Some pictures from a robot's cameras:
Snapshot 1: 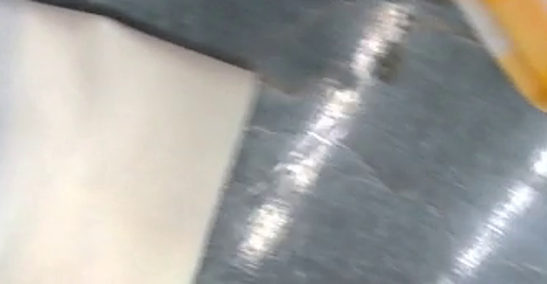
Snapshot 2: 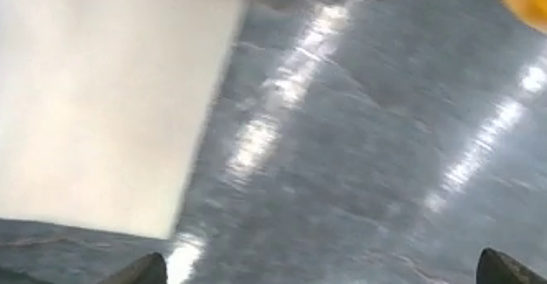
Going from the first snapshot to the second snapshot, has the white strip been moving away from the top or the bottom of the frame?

The bottom

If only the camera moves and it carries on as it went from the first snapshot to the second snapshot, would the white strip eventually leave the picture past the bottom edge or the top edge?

The top edge

